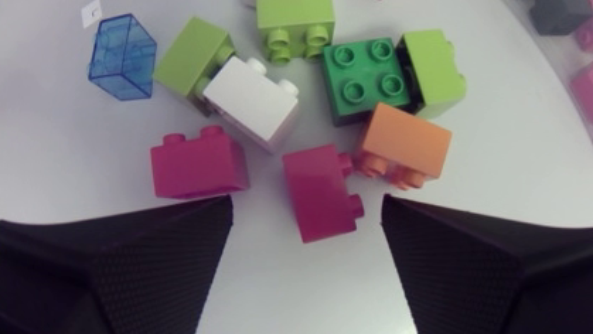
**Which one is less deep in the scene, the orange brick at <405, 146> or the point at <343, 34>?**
The orange brick at <405, 146>

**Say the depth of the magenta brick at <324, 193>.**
0.110 m

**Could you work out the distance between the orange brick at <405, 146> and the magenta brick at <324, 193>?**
0.033 m

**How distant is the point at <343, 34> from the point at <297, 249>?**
0.105 m

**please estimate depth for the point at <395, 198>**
0.106 m

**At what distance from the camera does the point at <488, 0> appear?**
0.151 m

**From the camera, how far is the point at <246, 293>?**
0.137 m

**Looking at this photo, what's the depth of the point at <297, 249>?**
0.138 m

